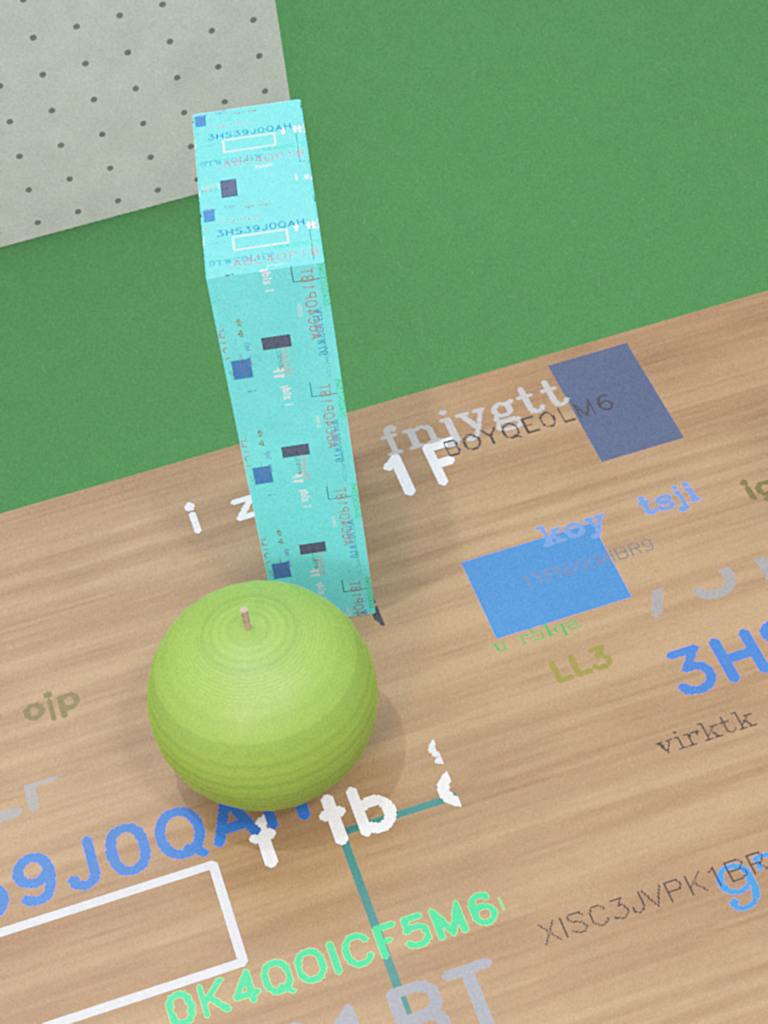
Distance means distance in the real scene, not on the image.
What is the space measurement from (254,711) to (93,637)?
0.135 m

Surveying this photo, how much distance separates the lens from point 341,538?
2.484ft

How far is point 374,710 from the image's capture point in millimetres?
714

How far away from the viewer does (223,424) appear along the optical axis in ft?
6.592

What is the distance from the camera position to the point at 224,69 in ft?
7.048

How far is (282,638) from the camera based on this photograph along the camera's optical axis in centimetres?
69.2

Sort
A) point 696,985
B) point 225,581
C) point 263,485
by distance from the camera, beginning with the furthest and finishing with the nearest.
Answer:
point 225,581, point 263,485, point 696,985

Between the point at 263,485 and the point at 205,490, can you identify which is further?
the point at 205,490

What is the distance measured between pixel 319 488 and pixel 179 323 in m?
1.404

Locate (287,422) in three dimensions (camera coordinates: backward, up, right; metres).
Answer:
(-0.710, 0.031, -0.034)

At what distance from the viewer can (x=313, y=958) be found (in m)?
0.693

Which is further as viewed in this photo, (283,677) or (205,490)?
(205,490)

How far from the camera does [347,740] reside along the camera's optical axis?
699mm

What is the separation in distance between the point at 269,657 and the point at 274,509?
74 millimetres

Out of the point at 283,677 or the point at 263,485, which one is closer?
the point at 283,677

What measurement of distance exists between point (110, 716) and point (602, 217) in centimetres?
149.0

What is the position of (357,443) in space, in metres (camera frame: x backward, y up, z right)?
(-0.855, 0.029, -0.011)

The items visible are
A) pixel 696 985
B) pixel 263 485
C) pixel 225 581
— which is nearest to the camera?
pixel 696 985

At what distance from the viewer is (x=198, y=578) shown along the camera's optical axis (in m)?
0.812

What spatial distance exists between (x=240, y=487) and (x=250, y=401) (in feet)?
0.481

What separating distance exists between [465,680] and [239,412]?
14.1cm

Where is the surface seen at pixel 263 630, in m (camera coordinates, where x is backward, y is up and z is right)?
(-0.693, -0.040, -0.041)

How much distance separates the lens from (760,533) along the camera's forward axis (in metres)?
0.802
